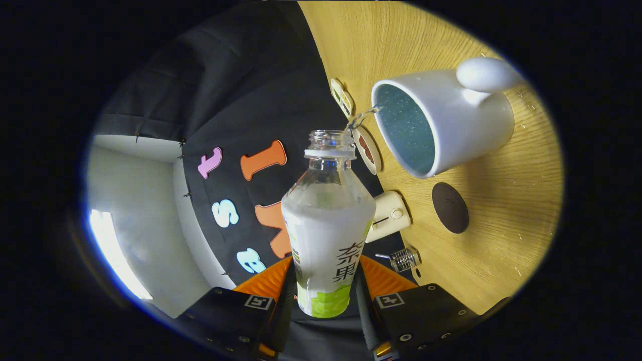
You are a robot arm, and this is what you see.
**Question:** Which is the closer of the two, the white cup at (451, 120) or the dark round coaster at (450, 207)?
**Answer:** the white cup

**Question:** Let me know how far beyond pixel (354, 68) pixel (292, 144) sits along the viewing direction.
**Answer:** ~49.3 centimeters

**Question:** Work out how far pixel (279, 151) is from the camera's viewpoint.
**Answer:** ~81.9 centimeters

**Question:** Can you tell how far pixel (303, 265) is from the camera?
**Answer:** ~10.3 centimeters

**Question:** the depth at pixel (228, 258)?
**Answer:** ~93.5 centimeters

